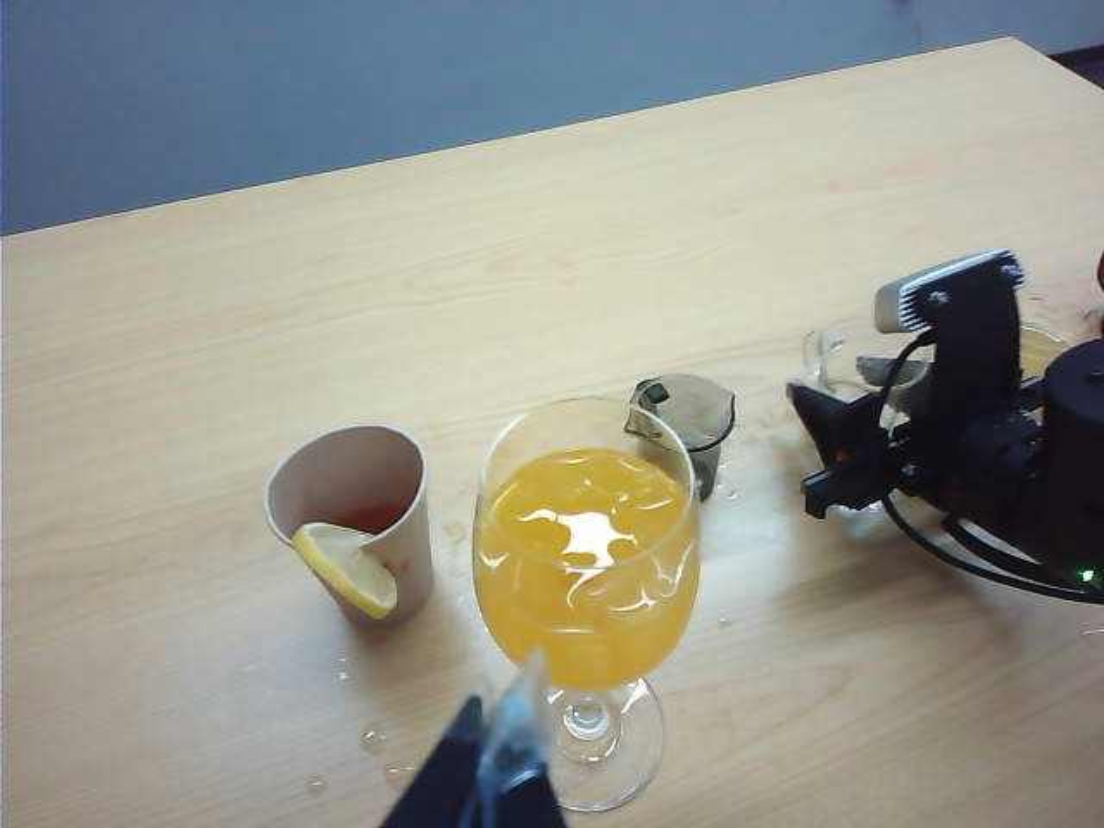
Question: Looking from the camera, on which side of the juice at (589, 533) would you find the cup, right or left?
Answer: Left.

Question: If this photo were rotated a full 360 degrees, would the juice end up to the left or right of the cup?
Answer: Right.

